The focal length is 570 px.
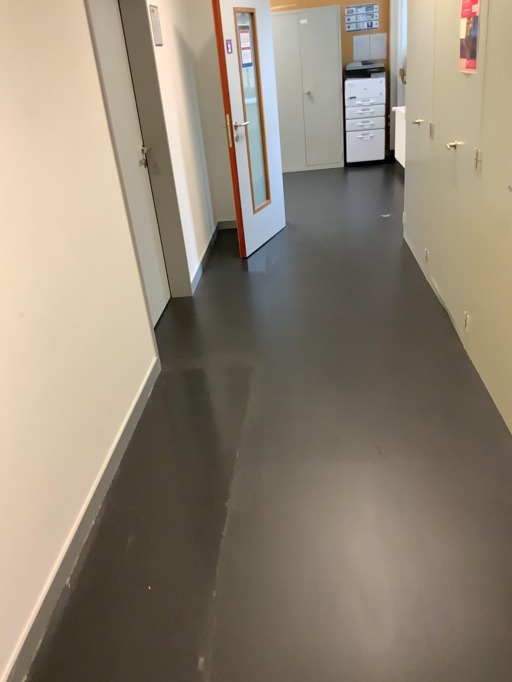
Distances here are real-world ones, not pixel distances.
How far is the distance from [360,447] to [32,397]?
129 centimetres

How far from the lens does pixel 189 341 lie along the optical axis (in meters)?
3.35

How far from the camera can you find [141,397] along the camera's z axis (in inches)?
110

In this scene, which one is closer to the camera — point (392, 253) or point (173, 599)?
point (173, 599)

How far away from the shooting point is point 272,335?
10.9ft

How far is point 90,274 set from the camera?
2217 mm

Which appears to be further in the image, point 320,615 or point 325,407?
point 325,407

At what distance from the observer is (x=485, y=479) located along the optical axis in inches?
81.6

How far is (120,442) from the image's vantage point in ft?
8.14

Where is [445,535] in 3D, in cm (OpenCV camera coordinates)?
(63, 66, 186)

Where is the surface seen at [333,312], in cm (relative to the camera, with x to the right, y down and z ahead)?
(49, -14, 351)

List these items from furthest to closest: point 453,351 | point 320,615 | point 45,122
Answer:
point 453,351 > point 45,122 > point 320,615

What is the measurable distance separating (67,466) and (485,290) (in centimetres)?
186

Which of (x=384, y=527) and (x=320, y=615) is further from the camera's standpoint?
(x=384, y=527)

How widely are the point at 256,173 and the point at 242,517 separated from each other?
3.30 metres

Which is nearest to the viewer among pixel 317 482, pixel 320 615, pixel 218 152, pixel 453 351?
pixel 320 615

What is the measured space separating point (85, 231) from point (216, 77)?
8.89 feet

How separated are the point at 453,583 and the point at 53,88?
81.6 inches

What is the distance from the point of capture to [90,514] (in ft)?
6.90

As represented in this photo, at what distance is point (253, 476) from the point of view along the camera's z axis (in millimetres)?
2230

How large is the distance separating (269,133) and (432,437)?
3.32m

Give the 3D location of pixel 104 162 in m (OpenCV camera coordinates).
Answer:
(-0.66, -0.74, 2.46)

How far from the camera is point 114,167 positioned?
2643mm
